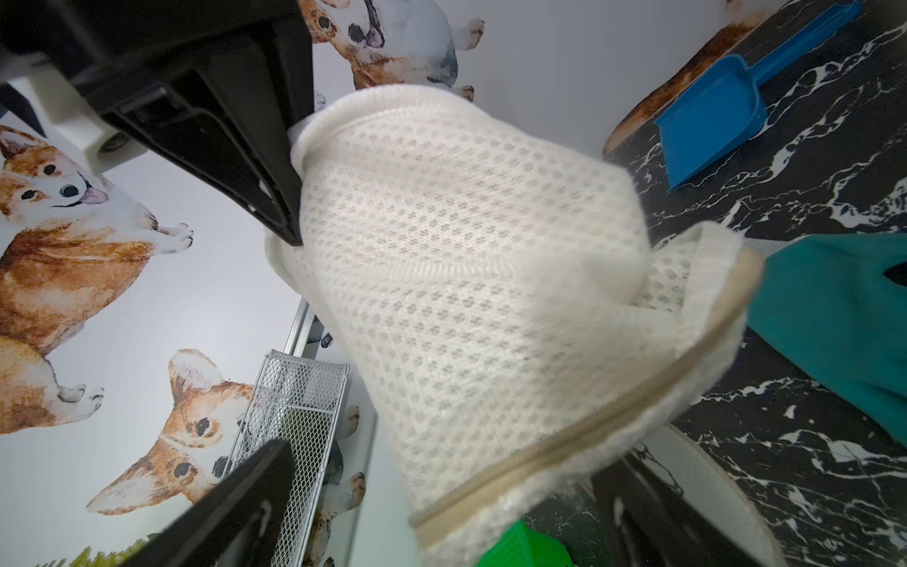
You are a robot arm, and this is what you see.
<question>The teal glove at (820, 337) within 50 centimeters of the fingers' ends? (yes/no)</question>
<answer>yes</answer>
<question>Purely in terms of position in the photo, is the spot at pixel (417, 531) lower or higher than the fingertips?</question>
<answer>lower</answer>
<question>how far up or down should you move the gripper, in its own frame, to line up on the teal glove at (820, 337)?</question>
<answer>down by 6.6 centimeters</answer>
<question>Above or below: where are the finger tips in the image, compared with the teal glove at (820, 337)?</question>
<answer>below</answer>
